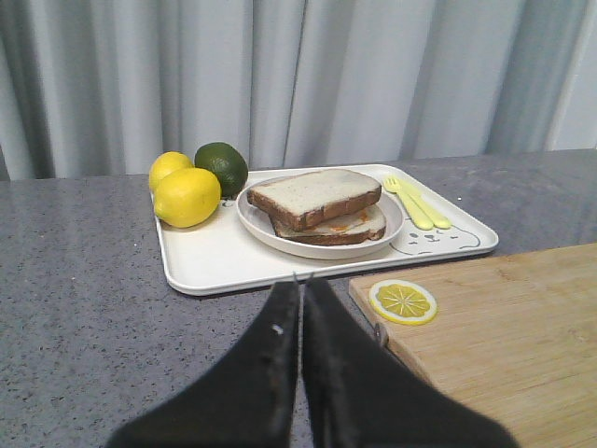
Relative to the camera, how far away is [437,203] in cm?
62.6

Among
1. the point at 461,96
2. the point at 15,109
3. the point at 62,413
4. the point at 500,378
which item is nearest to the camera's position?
the point at 62,413

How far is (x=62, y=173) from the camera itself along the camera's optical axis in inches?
25.37

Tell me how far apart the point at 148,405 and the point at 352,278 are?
0.224 metres

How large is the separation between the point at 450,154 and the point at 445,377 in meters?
0.606

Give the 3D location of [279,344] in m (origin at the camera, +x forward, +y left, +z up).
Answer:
(0.087, 0.004, -0.027)

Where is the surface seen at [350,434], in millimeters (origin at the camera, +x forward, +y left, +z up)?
(60, -7, -30)

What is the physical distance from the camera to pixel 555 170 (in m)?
0.797

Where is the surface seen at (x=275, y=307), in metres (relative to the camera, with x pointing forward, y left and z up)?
(0.104, 0.005, -0.024)

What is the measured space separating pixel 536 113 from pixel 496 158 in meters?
0.144

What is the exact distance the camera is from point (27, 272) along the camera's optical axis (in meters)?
0.432

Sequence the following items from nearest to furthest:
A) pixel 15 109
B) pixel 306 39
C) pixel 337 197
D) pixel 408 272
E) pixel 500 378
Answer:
pixel 500 378, pixel 408 272, pixel 337 197, pixel 15 109, pixel 306 39

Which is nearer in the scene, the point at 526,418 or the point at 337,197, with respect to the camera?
the point at 526,418

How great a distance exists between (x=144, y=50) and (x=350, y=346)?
601 mm

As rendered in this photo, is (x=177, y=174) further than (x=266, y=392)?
Yes

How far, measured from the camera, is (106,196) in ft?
1.932

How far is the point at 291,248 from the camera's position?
1.525 feet

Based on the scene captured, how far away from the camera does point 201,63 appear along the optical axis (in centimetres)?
63.8

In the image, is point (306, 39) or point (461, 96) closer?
point (306, 39)

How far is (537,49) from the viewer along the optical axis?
0.831m

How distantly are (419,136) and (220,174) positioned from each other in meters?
0.416

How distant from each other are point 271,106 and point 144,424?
2.163ft

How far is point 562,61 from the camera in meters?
0.863
